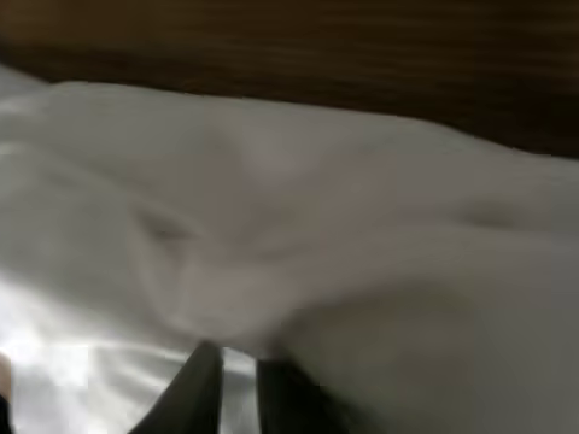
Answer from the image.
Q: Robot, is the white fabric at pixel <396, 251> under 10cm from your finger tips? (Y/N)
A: Y
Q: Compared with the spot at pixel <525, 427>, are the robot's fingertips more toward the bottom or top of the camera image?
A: top
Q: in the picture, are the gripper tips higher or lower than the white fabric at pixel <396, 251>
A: lower
